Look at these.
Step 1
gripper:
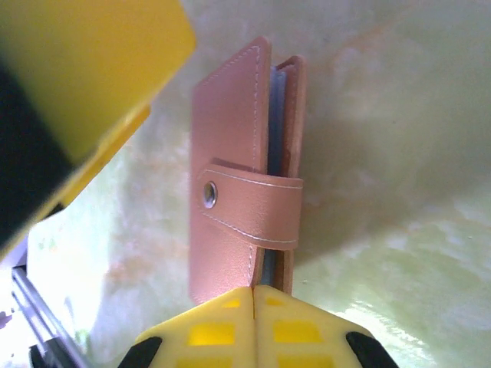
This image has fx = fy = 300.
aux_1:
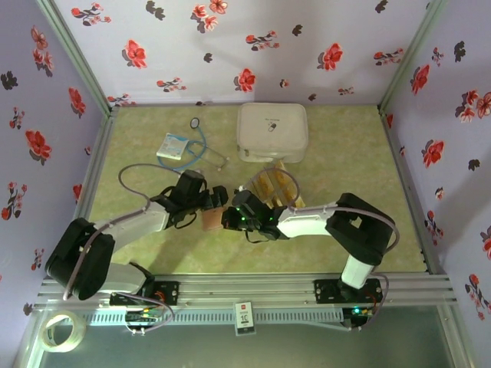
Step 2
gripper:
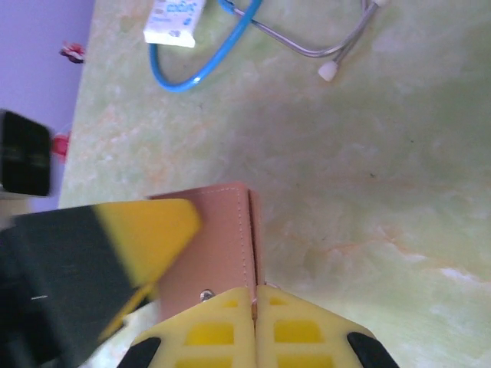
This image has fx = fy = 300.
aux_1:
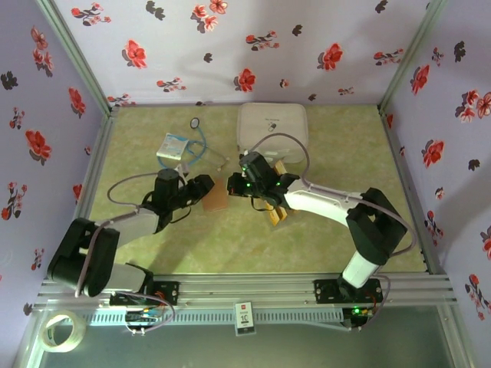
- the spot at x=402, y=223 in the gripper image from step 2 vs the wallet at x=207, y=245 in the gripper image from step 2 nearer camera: The wallet at x=207, y=245 in the gripper image from step 2.
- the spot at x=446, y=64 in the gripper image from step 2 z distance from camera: 17 centimetres.
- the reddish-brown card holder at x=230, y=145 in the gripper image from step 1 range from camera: 11 centimetres.
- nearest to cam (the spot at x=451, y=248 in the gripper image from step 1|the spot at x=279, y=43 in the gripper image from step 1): The spot at x=451, y=248 in the gripper image from step 1.
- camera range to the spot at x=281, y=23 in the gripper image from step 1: 13 centimetres.
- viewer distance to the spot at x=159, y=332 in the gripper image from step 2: 7 centimetres.
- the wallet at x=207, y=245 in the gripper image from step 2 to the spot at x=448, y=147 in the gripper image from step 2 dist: 14 centimetres.
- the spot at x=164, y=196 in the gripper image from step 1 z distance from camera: 19 centimetres.
